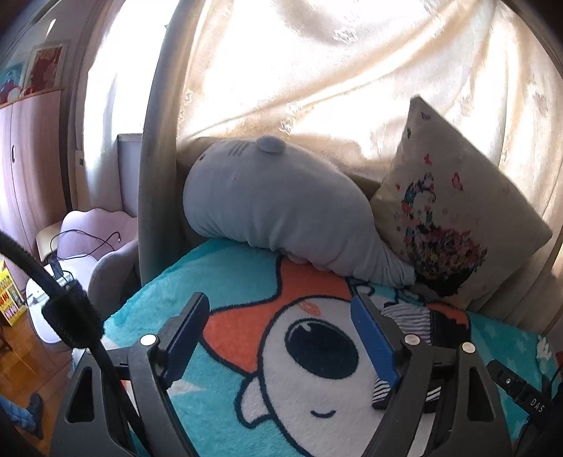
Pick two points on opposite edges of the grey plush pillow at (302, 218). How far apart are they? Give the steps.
True span ~ 18.2 cm
Edges: (291, 259), (320, 158)
Apparent span = sqrt((320 - 291)**2 + (259 - 158)**2) = 105 px
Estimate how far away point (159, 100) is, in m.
0.323
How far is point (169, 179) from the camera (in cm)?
45.2
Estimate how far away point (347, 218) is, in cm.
30.8
